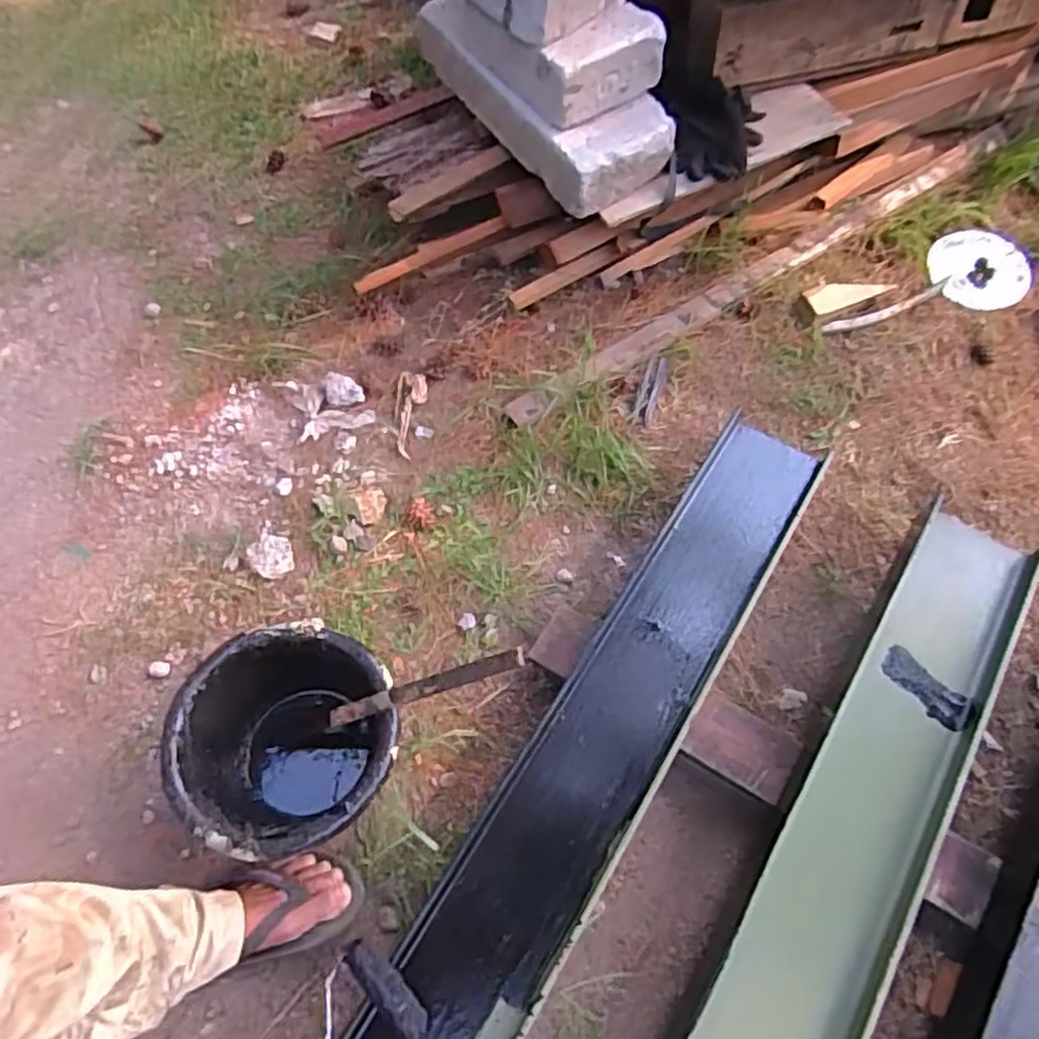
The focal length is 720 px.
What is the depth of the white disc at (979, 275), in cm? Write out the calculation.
Opposite edges: (926, 268), (1032, 268)
Real span: about 20.7 cm
Span in the image = 1032 - 926 = 106 px
Depth = focal length * real span / span in the image = 720 * 20.7 / 106 = 140.6 cm
